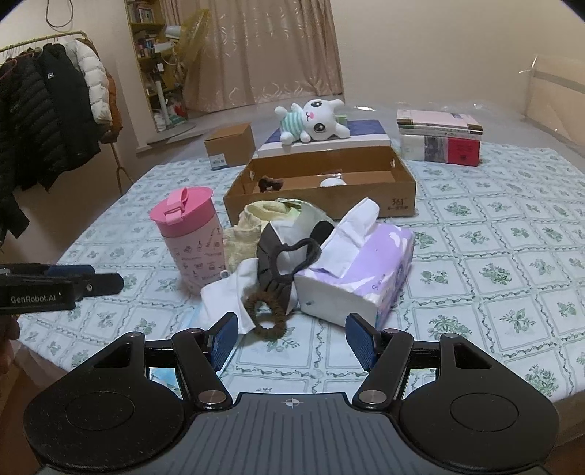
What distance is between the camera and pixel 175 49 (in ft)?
4.643

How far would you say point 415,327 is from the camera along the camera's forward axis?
0.918 feet

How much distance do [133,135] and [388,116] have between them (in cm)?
170.9

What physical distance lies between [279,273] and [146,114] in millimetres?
2072

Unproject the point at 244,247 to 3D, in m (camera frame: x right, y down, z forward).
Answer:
(-0.061, -0.007, 0.353)

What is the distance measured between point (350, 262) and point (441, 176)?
42.9cm

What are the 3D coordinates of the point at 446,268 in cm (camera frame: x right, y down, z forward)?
(21.8, 2.1, 34.0)

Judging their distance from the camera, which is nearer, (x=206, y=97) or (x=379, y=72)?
(x=379, y=72)

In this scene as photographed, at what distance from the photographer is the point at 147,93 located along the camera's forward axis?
1.643 metres

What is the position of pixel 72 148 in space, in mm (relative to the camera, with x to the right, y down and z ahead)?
(-935, -444, 819)

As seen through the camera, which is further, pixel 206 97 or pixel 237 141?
pixel 206 97

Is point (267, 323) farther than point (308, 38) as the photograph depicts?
No

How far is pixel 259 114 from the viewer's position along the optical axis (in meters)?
1.581

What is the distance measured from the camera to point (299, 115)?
2.179 feet

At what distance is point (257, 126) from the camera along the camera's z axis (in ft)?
4.039

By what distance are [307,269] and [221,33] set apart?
2.442 metres

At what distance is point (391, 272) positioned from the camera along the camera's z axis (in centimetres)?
27.2

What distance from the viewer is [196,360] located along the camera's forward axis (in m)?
0.073

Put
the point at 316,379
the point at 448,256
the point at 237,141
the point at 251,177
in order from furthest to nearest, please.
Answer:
1. the point at 237,141
2. the point at 251,177
3. the point at 448,256
4. the point at 316,379

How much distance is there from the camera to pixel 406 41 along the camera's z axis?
1050 mm

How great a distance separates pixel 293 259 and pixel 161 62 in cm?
196.9

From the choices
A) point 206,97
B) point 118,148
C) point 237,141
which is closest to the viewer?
point 237,141
